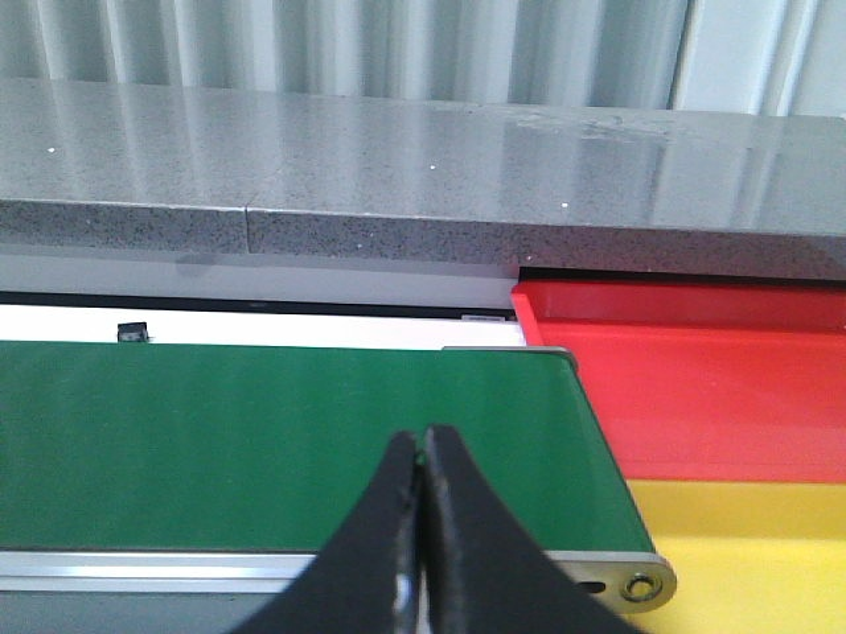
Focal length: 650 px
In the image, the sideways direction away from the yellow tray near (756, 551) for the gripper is left.
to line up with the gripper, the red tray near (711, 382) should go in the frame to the left.
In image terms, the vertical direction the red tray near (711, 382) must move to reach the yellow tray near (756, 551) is down.
